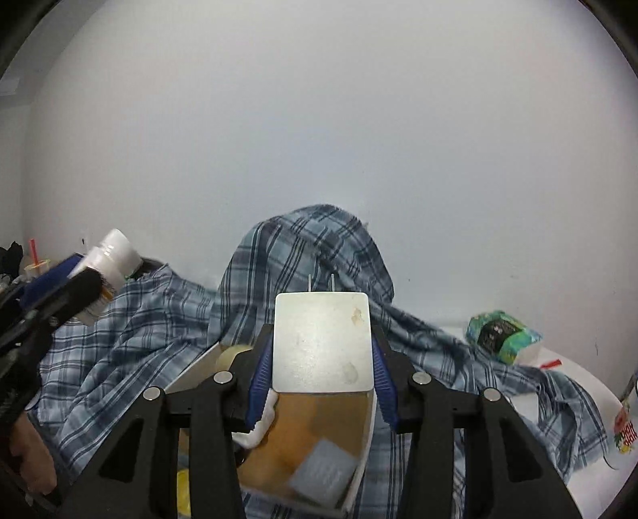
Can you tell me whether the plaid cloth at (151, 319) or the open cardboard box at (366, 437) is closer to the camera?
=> Of the plaid cloth at (151, 319) and the open cardboard box at (366, 437), the lower depth value goes to the open cardboard box.
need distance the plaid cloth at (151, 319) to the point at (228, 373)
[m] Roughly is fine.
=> The distance separating the plaid cloth at (151, 319) and the point at (228, 373) is roughly 0.41 m.
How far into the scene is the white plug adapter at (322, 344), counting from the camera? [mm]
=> The distance from the camera to the white plug adapter at (322, 344) is 103 mm.
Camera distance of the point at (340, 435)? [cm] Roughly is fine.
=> In this image, the depth of the point at (340, 435) is roughly 23 cm.
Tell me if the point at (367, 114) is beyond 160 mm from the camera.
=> Yes.
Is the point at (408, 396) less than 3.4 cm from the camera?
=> No.
